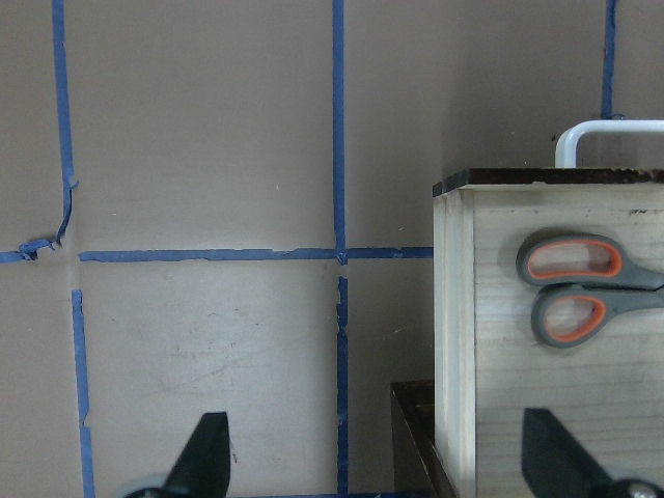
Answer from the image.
Is the point at column 379, row 192 at less than 9.7 inches from the camera? Format: JSON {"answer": false}
Determine whether the point at column 340, row 221 is located at a distance greater than 40 inches from the camera. Format: JSON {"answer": false}
Now find how far the point at column 165, row 306 is from the point at column 506, row 66. Report lengths in inches. No need to be exact. Format: JSON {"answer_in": 15}
Find the depth of the point at column 303, row 281. Report lengths in inches. No need to be exact. Format: JSON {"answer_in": 18}
distance camera the point at column 165, row 306
Report lengths in inches. No need to be exact. Format: JSON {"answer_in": 17}
Let me know the depth of the point at column 493, row 99. Report lengths in inches. No need to be exact. Format: JSON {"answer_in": 17}
Report the depth value at the point at column 50, row 83. Report lengths in inches. No need to be exact. Format: JSON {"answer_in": 17}
How far away does the point at column 506, row 66 sit from the point where this was shot in inches? No need to be exact. Format: JSON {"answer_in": 17}
